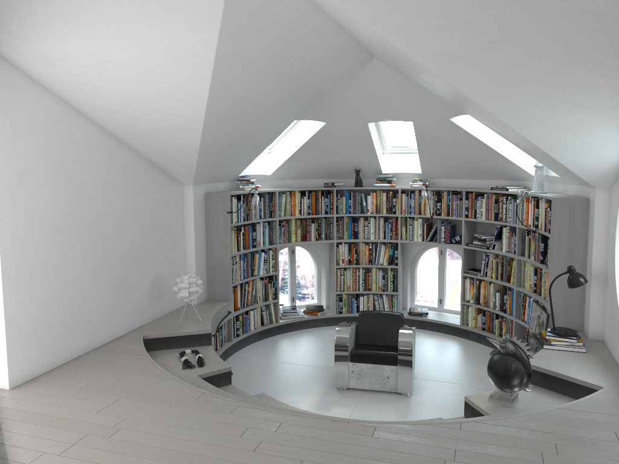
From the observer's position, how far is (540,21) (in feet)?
9.68

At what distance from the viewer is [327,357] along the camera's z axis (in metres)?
6.69

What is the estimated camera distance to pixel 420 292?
2988 cm

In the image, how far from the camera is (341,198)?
7.83 meters

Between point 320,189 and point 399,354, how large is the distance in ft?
9.57

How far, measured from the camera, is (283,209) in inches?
295

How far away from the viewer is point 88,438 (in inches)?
135

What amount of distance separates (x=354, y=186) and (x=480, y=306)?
2398 millimetres

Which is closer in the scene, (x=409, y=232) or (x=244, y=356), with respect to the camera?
(x=244, y=356)

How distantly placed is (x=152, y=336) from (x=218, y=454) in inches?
97.6

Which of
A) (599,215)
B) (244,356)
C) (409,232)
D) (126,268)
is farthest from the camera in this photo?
(409,232)

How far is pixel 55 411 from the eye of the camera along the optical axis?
3794 millimetres

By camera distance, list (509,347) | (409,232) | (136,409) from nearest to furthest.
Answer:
(136,409) → (509,347) → (409,232)

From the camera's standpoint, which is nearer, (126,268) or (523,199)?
(126,268)

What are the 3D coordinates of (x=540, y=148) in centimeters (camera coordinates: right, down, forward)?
(193, -56, 447)

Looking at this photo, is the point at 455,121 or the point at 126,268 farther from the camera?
the point at 455,121

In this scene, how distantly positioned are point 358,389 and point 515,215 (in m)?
2.84

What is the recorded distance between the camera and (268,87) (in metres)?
4.83

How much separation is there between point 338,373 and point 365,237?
8.70 feet

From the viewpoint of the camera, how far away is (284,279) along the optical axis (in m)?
26.4

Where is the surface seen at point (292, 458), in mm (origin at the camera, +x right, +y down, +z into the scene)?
(-102, 1441, 3177)

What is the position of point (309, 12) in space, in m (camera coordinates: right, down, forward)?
(0.00, -1.47, 3.87)

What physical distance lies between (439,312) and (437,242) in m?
1.19
